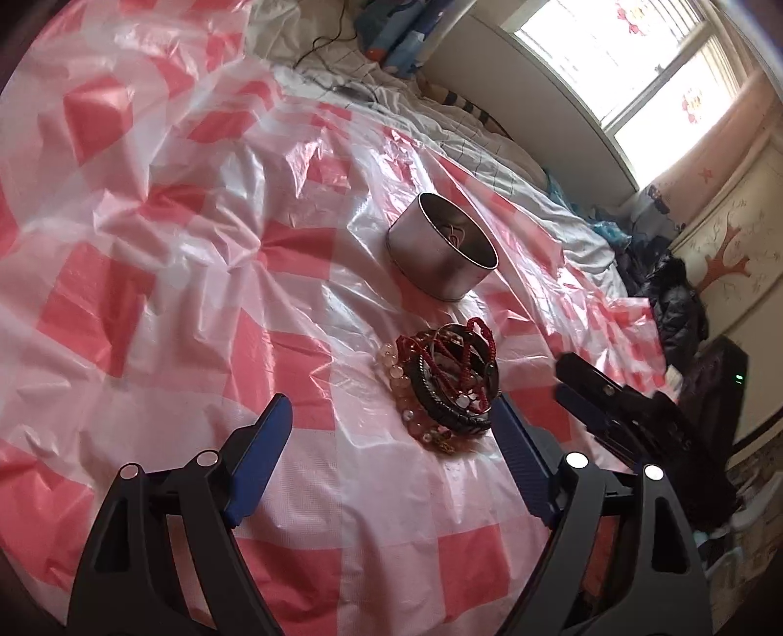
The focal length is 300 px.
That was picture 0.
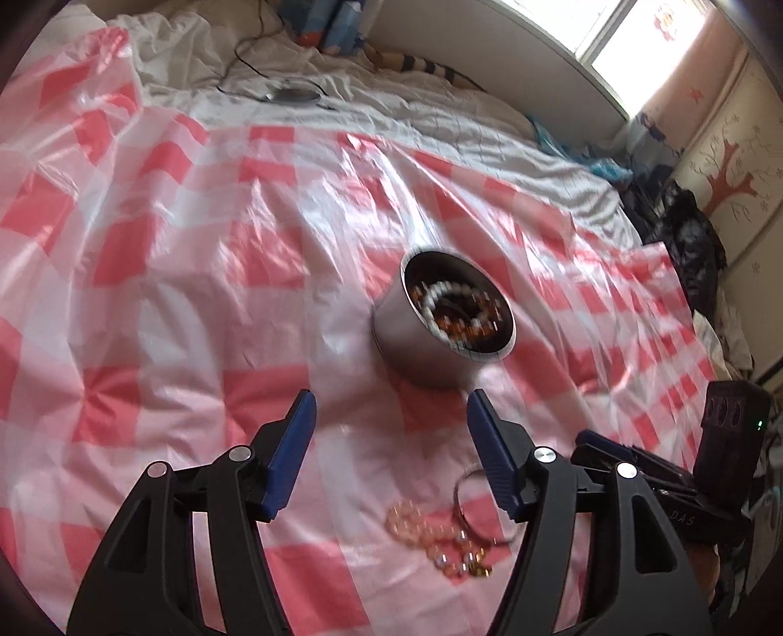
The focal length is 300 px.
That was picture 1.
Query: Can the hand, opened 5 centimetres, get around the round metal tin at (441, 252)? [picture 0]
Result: No.
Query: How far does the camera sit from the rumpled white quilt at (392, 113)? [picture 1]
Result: 53.1 centimetres.
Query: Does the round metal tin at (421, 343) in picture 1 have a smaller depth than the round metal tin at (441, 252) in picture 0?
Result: Yes.
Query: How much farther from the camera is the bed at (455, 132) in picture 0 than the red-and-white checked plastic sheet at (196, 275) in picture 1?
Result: 56.6 centimetres.
